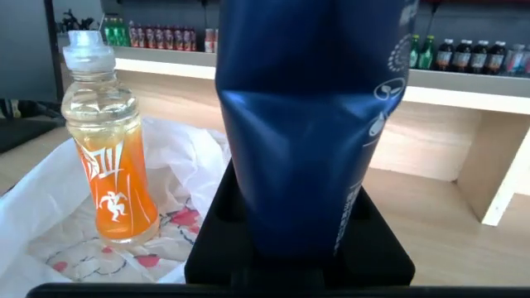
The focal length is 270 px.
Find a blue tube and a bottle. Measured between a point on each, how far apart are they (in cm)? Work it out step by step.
Blue tube: pixel (311, 75), depth ≈ 4.4 cm
Bottle: pixel (100, 103), depth ≈ 25.3 cm
Difference in the image plane ≈ 16.2 cm
Depth difference = 25.3 - 4.4 = 20.9 cm
Total distance = √(difference in the image plane² + depth difference²) = √(16.2² + 20.9²) = 26.4 cm
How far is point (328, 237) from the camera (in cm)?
6.5
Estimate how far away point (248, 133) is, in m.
0.051
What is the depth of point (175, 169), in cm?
40.9
